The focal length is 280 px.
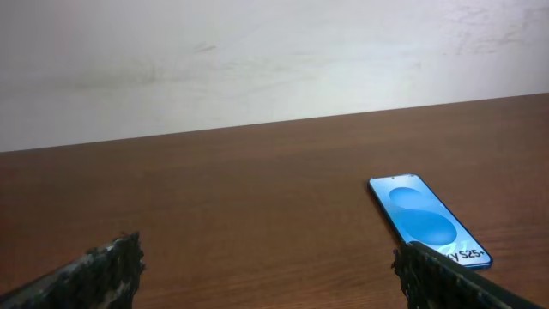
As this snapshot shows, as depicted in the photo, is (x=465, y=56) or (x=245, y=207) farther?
(x=465, y=56)

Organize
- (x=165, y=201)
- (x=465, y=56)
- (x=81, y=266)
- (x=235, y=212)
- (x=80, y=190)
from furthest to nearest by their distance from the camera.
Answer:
1. (x=465, y=56)
2. (x=80, y=190)
3. (x=165, y=201)
4. (x=235, y=212)
5. (x=81, y=266)

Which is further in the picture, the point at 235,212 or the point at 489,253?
the point at 235,212

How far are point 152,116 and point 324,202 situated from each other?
419 mm

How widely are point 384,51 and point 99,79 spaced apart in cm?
58.5

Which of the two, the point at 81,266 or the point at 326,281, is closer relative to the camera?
the point at 81,266

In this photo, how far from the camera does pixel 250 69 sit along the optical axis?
0.572 meters

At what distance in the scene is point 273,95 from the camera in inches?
23.80

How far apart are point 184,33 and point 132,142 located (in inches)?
9.95

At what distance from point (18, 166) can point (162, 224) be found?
0.390 meters

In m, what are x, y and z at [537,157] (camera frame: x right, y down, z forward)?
(0.420, 0.004, 0.442)

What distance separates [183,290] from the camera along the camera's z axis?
0.916ft

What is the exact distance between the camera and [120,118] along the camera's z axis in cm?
58.7

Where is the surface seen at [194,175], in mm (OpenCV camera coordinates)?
(-134, 34, 463)

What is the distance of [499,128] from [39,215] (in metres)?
0.802

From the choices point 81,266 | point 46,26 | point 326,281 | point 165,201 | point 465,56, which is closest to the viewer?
point 81,266

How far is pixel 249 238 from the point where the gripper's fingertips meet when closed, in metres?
0.250

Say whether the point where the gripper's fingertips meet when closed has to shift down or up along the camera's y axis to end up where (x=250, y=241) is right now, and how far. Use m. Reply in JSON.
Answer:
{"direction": "down", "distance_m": 0.069}

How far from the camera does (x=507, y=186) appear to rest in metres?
0.385

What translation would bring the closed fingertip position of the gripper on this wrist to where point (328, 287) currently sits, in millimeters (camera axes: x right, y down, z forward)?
(54, 96, 175)

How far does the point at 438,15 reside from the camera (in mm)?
567

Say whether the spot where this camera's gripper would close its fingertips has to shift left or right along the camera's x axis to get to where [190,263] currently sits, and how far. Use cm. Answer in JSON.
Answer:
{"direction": "left", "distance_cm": 9.2}

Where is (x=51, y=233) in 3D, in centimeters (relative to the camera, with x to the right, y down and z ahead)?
(-29.4, 10.2, 36.3)

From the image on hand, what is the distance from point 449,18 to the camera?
573 mm

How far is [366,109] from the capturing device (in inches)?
25.41

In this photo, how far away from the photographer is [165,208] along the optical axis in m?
0.393

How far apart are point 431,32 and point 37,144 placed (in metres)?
0.874
